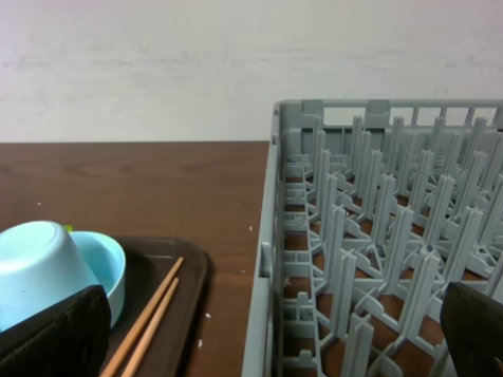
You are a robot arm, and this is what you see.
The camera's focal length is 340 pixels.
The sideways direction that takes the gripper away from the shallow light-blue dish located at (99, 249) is right.
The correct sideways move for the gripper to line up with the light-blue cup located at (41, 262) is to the left.
